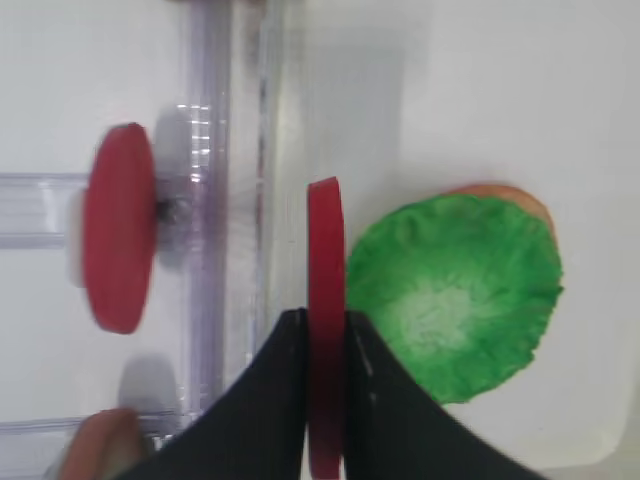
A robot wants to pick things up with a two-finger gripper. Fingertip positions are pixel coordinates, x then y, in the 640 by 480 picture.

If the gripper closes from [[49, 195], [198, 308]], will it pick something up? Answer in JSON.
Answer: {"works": true}

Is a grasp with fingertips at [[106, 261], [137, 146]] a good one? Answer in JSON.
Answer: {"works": false, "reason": "too_narrow"}

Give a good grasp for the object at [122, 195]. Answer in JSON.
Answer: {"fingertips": [[63, 229], [169, 230]]}

